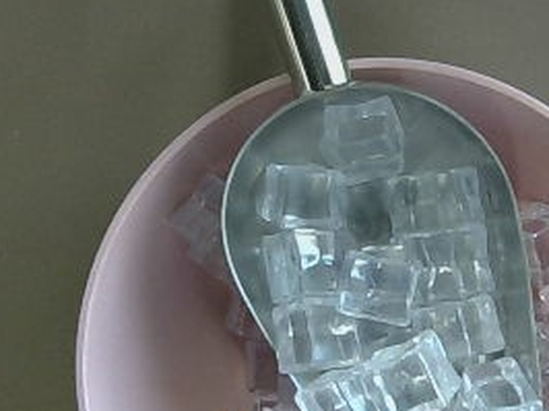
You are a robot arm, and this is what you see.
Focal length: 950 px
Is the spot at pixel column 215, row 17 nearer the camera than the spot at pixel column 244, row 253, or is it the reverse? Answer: the spot at pixel column 244, row 253
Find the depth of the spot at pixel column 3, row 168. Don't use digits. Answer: forty-four centimetres
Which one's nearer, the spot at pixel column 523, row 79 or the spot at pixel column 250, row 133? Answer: the spot at pixel column 250, row 133
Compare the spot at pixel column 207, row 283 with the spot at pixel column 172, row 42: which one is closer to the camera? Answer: the spot at pixel column 207, row 283
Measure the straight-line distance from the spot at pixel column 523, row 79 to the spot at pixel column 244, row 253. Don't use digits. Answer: sixteen centimetres
